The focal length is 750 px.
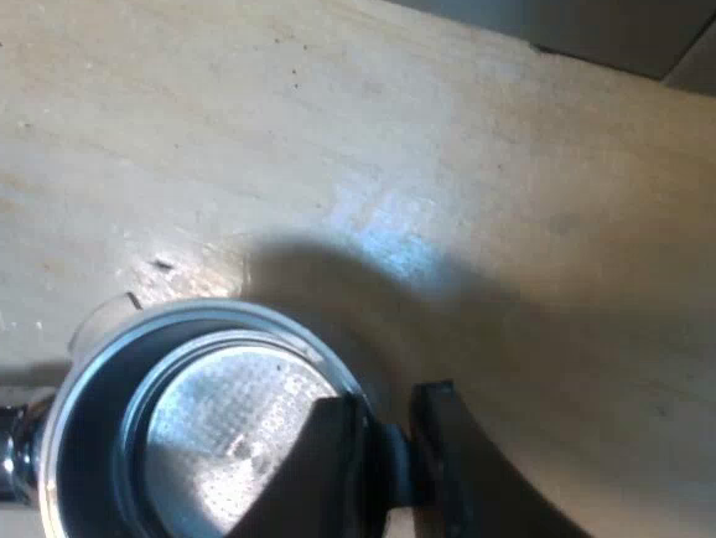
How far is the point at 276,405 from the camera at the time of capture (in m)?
0.154

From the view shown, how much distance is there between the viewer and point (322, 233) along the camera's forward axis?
15.9 cm

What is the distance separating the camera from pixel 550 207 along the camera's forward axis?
0.149 m

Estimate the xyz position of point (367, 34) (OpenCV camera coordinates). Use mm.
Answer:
(2, -47, 151)

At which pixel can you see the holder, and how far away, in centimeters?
(214, 425), 15.5 centimeters

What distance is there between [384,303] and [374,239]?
13mm

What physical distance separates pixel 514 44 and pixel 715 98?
3.8 centimetres

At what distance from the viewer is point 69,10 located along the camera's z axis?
162mm

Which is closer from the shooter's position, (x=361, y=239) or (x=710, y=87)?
(x=710, y=87)

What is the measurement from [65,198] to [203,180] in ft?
0.106

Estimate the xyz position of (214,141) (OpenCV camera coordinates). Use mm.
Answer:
(-30, -27, 160)

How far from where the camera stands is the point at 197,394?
0.154 m

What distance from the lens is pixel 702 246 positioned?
14.5cm

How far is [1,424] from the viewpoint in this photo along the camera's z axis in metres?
0.157

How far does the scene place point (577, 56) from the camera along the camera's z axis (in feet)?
0.432
